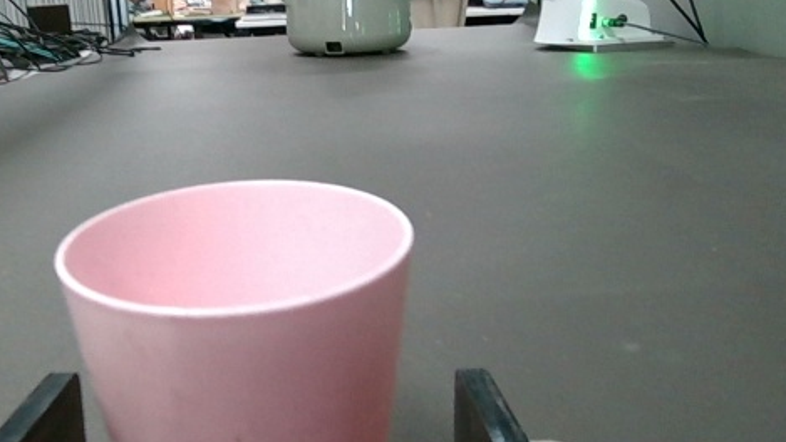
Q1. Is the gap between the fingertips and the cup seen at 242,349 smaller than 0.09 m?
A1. yep

